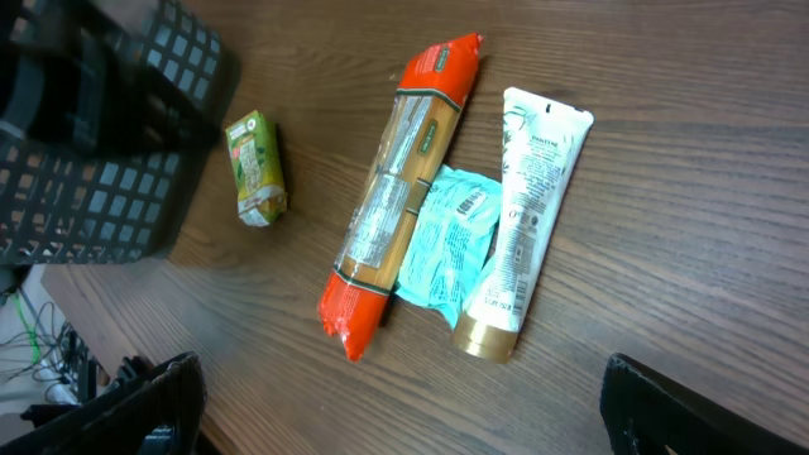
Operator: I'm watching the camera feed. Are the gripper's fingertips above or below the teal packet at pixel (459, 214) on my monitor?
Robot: Below.
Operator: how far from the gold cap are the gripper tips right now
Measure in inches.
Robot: 8.8 inches.
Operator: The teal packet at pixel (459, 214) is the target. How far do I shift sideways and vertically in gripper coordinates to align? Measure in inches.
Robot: 1.9 inches right, then 2.5 inches down.
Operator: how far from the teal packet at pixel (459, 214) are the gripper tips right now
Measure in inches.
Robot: 10.3 inches.
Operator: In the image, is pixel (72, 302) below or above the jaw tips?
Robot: Above.
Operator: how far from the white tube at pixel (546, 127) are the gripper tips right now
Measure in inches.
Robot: 10.7 inches.
